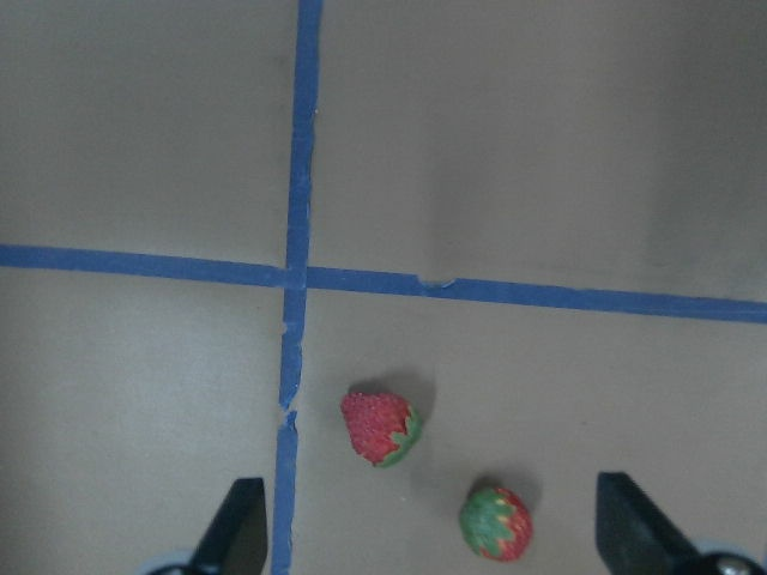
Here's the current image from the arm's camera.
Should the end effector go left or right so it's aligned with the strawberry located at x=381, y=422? left
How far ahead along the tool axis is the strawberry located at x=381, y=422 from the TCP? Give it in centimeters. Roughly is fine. around 7 centimeters
